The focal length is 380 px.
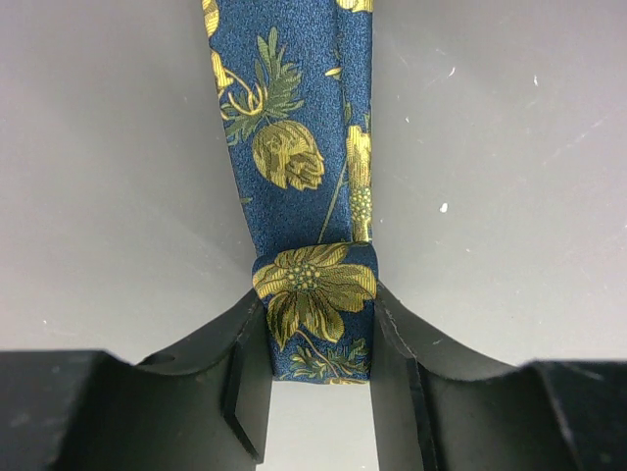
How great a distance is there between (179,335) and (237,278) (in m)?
0.04

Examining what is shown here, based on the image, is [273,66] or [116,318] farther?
[116,318]

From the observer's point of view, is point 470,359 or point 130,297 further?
point 130,297

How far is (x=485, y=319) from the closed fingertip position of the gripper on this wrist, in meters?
0.07

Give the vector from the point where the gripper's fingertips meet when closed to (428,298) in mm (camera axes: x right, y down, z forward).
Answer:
(44, 6, 6)

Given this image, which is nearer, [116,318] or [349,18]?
[349,18]

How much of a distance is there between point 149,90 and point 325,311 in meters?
0.09

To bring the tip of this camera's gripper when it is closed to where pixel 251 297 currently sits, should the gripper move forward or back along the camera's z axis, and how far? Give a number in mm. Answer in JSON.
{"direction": "back", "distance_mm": 31}

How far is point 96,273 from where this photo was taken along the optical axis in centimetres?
15.3

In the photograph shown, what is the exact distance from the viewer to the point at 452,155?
12.8 cm

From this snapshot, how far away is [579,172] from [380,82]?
0.249 feet

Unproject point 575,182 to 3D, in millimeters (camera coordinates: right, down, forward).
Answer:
(89, -19, 132)

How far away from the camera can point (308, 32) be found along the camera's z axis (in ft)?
0.33

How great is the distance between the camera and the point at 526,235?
142 millimetres

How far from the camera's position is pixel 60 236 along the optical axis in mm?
145

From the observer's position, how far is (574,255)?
0.14 metres

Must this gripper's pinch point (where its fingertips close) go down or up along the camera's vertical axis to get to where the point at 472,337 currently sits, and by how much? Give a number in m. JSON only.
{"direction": "down", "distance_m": 0.024}

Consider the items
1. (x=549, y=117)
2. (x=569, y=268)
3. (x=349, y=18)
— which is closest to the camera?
(x=349, y=18)

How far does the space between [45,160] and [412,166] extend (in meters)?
0.13

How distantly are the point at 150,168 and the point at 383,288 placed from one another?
0.09 metres

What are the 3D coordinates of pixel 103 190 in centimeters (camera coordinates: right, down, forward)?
(-7.7, -1.6, 13.6)

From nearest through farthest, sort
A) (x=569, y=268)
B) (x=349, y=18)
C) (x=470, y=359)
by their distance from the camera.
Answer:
(x=470, y=359)
(x=349, y=18)
(x=569, y=268)

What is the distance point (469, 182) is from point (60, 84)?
13.8 centimetres

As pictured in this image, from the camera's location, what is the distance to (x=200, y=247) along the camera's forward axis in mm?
147

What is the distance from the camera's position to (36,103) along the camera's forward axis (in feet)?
0.40

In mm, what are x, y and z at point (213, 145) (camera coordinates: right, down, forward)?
(-35, -30, 128)

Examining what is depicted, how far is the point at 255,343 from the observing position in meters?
0.10
